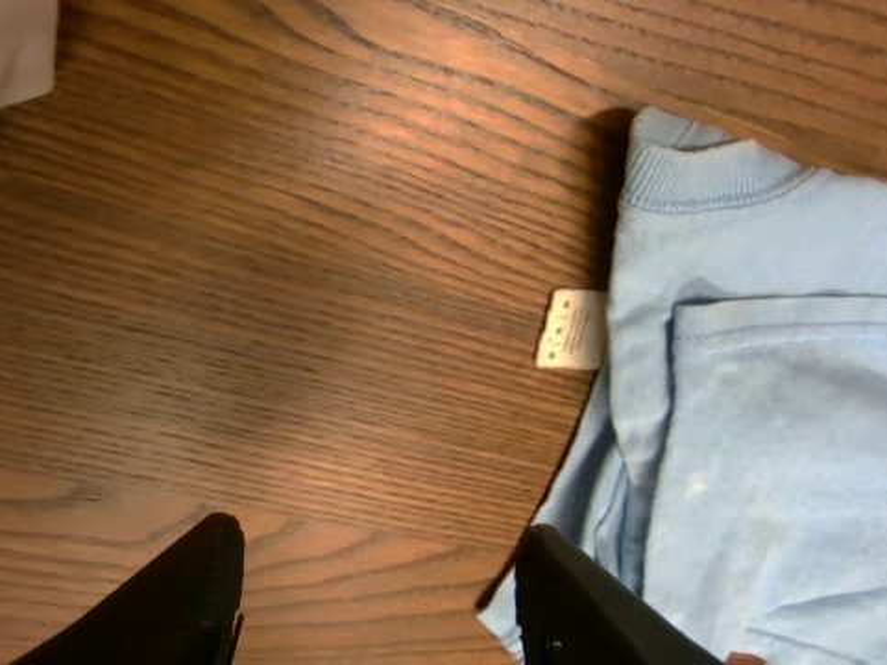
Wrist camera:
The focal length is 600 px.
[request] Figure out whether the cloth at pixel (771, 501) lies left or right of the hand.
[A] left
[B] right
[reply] B
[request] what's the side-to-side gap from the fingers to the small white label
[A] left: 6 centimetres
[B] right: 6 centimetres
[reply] B
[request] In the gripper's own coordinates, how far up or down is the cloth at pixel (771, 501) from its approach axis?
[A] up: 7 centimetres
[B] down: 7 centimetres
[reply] B
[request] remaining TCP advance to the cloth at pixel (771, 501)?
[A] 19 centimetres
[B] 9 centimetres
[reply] B
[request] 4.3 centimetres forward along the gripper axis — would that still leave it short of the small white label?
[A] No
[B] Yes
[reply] B
